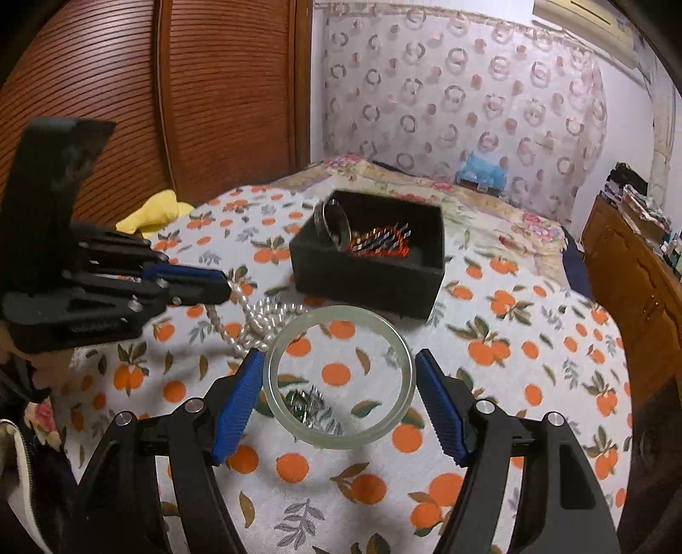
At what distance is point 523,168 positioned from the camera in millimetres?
1443

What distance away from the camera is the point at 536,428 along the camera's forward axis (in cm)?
5.9

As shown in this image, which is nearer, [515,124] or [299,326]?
[299,326]

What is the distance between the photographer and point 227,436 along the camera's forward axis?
6.7 centimetres

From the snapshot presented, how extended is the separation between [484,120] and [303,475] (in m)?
2.138

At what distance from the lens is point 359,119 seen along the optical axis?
6.064 ft

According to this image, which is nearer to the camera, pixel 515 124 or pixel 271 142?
pixel 271 142

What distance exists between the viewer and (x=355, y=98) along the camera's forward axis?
1.743 metres

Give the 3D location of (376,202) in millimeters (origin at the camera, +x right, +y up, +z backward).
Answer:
(43, 99, -292)

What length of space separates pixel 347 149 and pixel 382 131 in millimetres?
375

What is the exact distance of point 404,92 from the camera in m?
1.547

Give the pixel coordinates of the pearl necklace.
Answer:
(260, 319)

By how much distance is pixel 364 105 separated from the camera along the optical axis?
175.0 cm

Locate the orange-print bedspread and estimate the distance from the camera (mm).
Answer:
(511, 362), 189 mm

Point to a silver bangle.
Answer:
(332, 223)

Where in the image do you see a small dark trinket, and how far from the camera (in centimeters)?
(306, 405), 16.9 centimeters

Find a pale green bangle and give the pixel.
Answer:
(339,443)

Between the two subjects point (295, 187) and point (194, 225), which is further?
point (295, 187)

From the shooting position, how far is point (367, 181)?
1247 millimetres

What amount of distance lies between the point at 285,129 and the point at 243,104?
32.5cm

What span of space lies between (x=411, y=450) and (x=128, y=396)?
22.7 cm

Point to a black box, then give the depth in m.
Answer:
(371, 281), 0.212 m

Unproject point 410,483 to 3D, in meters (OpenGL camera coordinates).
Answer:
(0.044, -0.123, -0.127)
